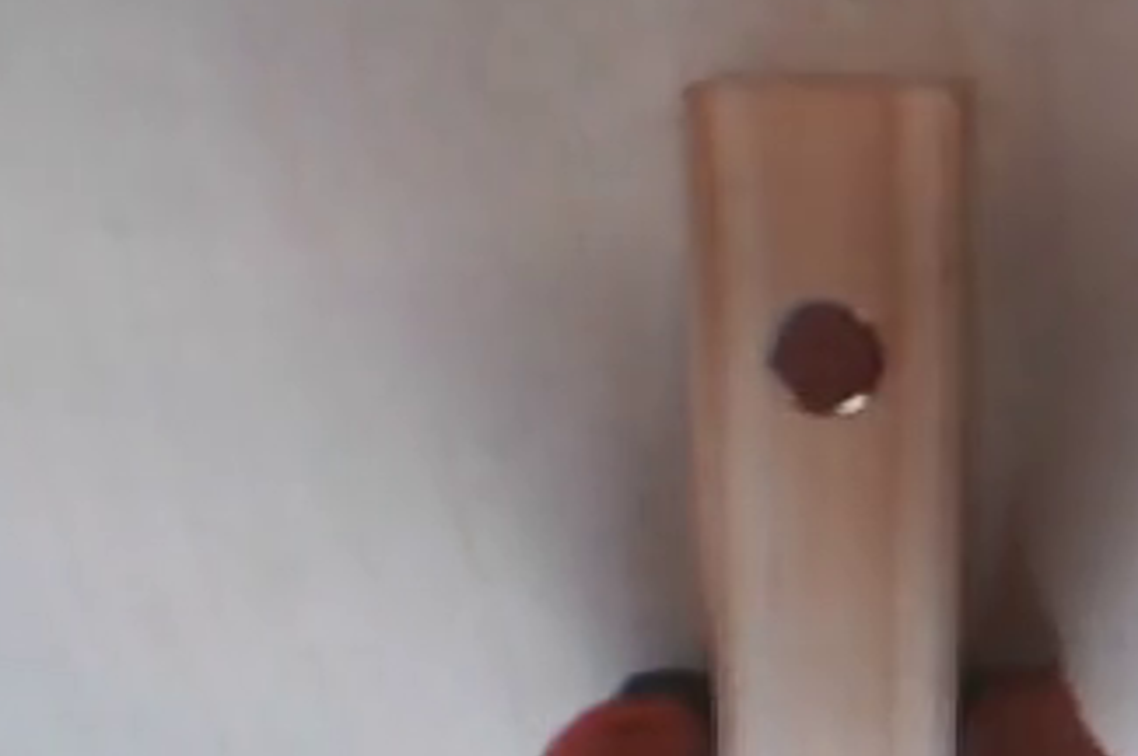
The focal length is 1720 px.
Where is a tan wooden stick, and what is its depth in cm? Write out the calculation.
Pixel: (828, 183)
Edge pixels: (719, 670), (954, 670)
Size in the image = 954 - 719 = 235 px
True size: about 1.6 cm
Distance = focal length * true size / size in the image = 1720 * 1.6 / 235 = 11.7 cm
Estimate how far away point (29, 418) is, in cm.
13.2
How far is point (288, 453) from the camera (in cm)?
13.0
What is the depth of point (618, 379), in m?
0.124
